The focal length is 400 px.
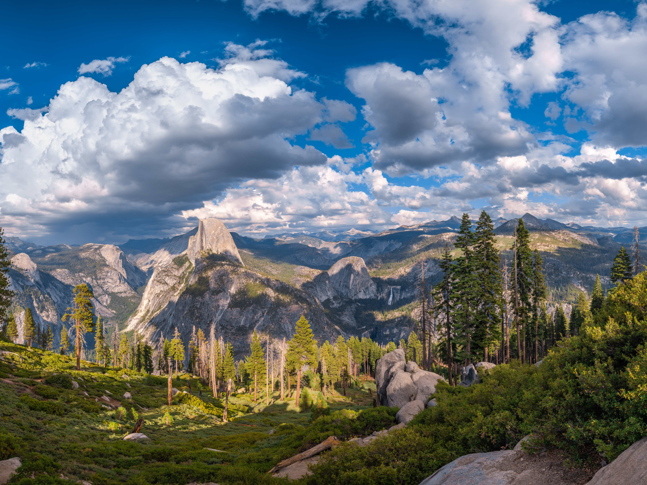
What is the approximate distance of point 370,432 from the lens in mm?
28505

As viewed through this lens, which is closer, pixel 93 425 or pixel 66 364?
pixel 93 425

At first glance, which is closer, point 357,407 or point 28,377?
point 28,377

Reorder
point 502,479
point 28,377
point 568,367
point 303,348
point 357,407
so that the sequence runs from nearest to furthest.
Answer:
point 502,479 → point 568,367 → point 28,377 → point 357,407 → point 303,348

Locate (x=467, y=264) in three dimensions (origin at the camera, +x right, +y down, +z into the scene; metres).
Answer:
(14.50, 2.30, 45.26)

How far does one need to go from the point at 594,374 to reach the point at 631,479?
4.47m

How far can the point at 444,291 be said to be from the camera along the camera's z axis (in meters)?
50.3

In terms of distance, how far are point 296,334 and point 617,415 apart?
64912 mm

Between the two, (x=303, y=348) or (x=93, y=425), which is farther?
(x=303, y=348)

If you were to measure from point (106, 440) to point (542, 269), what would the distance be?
78840 mm

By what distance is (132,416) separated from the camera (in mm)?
41902

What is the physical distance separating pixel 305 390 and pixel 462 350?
126ft

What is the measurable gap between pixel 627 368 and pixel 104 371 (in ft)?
252

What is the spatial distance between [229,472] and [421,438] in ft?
37.8

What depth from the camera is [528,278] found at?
62826mm

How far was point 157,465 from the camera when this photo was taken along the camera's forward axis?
2429 cm

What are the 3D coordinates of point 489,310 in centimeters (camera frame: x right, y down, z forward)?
(1670, 713, 4529)

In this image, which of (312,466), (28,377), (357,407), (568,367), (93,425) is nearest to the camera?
(568,367)

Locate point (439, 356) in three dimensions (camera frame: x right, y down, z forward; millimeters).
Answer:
(14540, 15042, 56119)

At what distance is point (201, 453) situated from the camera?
2913 centimetres

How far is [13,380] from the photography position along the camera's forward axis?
41063 mm

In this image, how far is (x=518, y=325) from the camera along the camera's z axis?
197ft

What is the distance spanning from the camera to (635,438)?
437 inches
